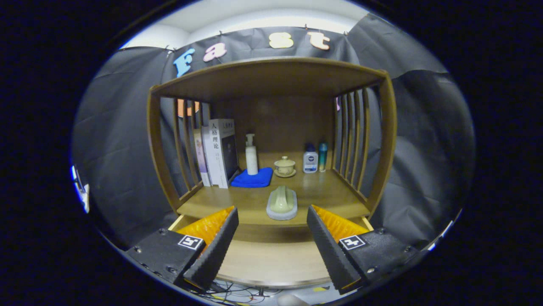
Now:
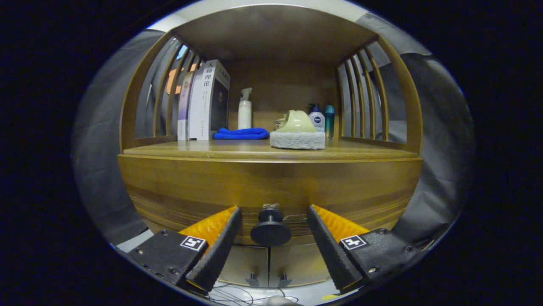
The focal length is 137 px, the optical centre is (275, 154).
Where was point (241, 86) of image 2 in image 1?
[245, 129]
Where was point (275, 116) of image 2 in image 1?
[275, 157]
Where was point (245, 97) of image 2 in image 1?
[249, 143]
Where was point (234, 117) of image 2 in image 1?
[243, 158]
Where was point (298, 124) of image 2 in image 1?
[281, 207]
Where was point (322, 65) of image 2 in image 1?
[319, 96]
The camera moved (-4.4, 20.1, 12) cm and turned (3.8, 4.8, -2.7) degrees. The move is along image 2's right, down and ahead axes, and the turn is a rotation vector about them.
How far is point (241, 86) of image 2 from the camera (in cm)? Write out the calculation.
Match in image 1: (245, 129)
Lens distortion: too large to triangulate
Estimated depth ≈ 45.2 cm
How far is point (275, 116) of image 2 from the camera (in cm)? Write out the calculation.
Match in image 1: (275, 157)
Lens distortion: too large to triangulate
Estimated depth ≈ 47.9 cm
